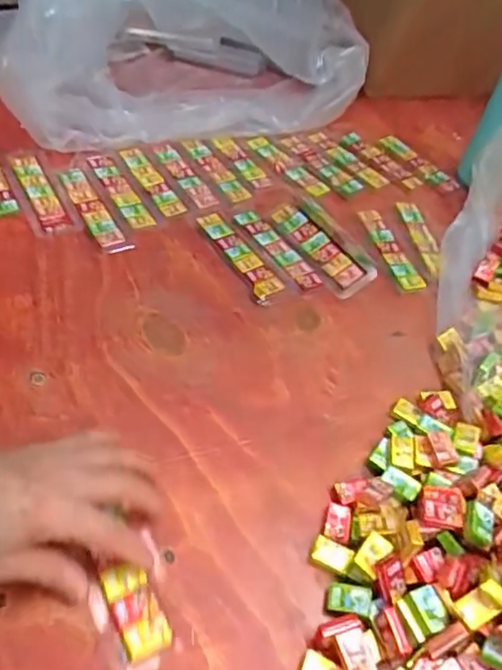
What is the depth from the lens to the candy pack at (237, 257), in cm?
55.4
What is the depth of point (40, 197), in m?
0.57
